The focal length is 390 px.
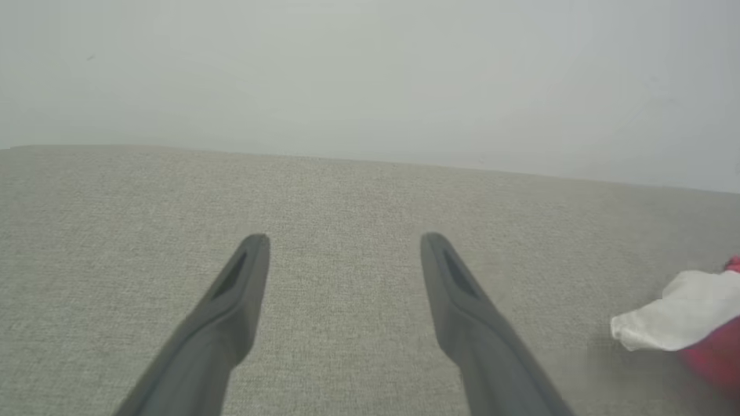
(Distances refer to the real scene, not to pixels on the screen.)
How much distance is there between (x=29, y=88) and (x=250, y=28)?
32.3cm

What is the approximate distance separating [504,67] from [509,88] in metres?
0.033

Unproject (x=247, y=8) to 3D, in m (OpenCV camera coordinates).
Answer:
(-0.154, -0.250, 0.478)

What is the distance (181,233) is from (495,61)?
466 millimetres

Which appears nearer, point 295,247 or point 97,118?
point 295,247

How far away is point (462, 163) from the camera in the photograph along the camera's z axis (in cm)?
62.5

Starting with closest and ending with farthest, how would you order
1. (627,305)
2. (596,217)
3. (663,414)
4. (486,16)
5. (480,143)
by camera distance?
(663,414) → (627,305) → (596,217) → (486,16) → (480,143)

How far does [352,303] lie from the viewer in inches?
9.49

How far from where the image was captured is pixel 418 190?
1.247 ft

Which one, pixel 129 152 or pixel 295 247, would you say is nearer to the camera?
pixel 295 247

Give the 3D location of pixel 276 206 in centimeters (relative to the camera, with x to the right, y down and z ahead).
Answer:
(-7.9, -0.1, 32.2)

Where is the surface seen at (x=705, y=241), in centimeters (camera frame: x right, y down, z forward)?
(32.1, 3.2, 36.5)

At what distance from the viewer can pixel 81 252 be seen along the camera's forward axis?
0.250 m

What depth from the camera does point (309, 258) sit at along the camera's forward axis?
26.9 centimetres

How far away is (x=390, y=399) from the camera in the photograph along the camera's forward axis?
0.637ft

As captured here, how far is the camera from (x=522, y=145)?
0.618m

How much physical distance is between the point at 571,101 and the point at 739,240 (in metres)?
0.289

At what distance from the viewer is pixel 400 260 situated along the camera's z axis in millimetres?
280

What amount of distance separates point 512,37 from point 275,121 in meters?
0.348

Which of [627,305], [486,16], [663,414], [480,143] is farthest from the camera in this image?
[480,143]

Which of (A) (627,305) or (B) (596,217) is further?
(B) (596,217)

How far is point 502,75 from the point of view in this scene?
1.818ft

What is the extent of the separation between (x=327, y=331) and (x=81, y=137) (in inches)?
21.49
